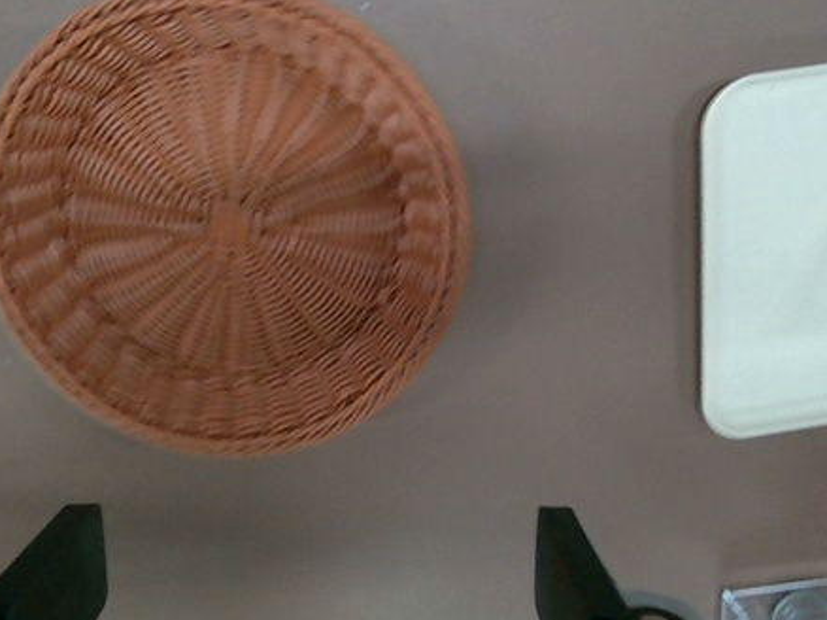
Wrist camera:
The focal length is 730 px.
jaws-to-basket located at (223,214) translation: left 8.8 cm, up 4.3 cm, forward 32.4 cm
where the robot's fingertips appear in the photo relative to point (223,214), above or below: below
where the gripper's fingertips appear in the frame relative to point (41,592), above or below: above
